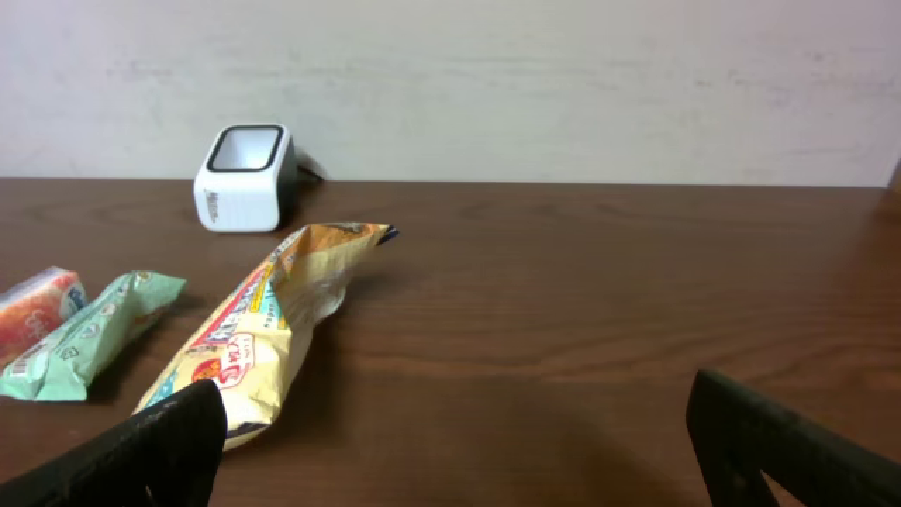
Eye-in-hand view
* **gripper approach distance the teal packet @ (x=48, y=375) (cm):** 15
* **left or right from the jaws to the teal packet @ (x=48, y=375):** left
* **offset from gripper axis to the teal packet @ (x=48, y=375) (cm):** left 25; down 12
